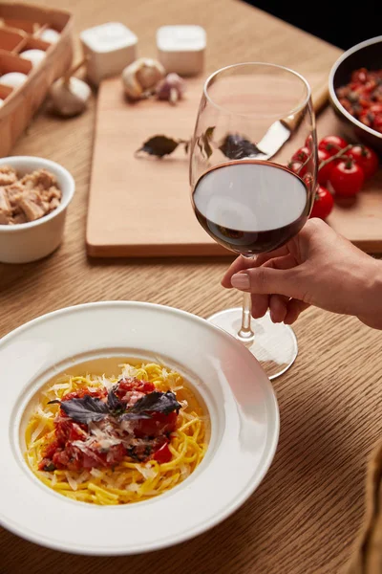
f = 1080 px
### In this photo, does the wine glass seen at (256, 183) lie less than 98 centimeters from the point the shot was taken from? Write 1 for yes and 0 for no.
1

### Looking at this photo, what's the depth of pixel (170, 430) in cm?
It's roughly 77.7 centimeters from the lens.

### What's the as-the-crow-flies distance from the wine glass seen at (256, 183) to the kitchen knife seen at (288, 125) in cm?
roughly 4.7 centimeters

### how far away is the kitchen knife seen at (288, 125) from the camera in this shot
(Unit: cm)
Close to 76.3 centimeters.

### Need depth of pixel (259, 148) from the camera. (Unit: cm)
Pixel (259, 148) sits about 80.6 centimeters away.

